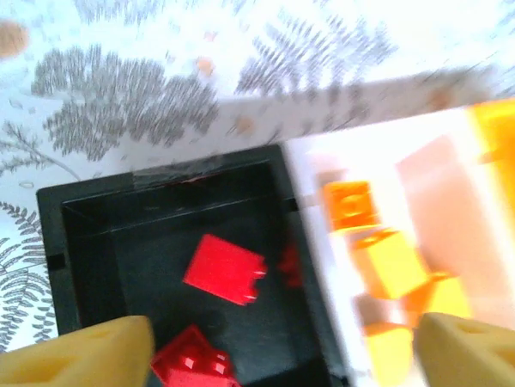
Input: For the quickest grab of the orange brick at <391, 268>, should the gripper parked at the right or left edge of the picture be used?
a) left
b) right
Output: b
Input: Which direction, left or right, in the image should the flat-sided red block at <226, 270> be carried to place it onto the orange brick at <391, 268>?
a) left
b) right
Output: b
